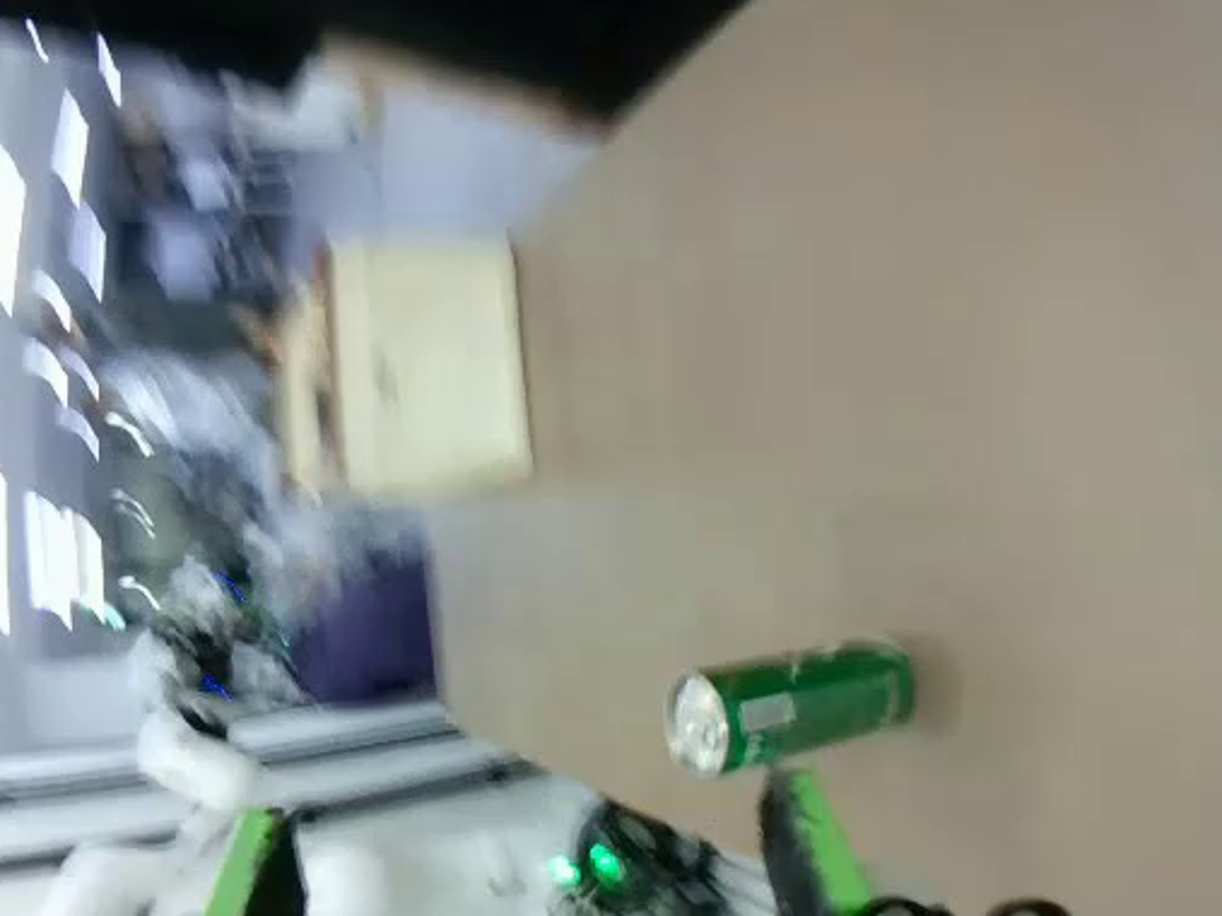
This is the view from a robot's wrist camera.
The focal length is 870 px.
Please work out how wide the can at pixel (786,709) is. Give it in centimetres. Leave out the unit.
4.7
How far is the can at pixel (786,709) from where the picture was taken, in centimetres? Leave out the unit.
39.7
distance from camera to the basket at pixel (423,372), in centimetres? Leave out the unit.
84.1
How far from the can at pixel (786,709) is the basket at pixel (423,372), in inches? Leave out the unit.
22.2
